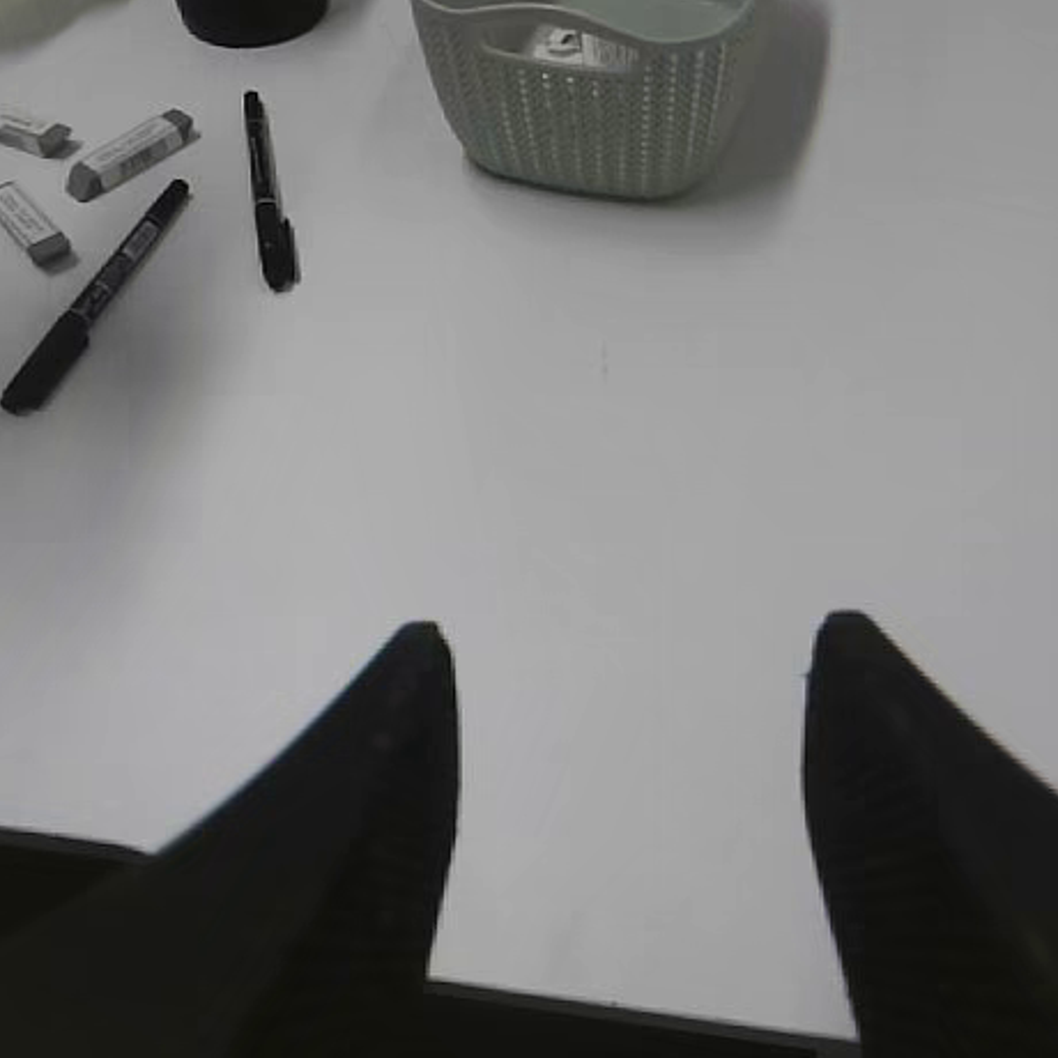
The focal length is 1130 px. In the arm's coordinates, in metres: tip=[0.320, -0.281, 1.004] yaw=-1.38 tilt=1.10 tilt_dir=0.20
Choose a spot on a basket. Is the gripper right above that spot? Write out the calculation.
Basket: pixel (601, 81)
Where the gripper would land: below the image
Gap right in the image ≈ -0.009 m
Gap up in the image ≈ 0.352 m
Image right, in the arm's axes = (cos(yaw), sin(yaw)) = (cos(-1.38), sin(-1.38)) = (0.190, -0.982)
Image up, in the arm's axes = (-sin(yaw), cos(yaw)) = (0.982, 0.190)
Move = gap right × image right + gap up × image up = -0.009 × (0.190, -0.982) + 0.352 × (0.982, 0.190) = (0.344, 0.076) m
Goal = tip + move = (0.320, -0.281) + (0.344, 0.076) = (0.664, -0.205) m
Length of the move = √(0.344² + 0.076²) = 0.352 m
Lined up (within 0.02 m)? 0.352 ≥ 0.02, so no
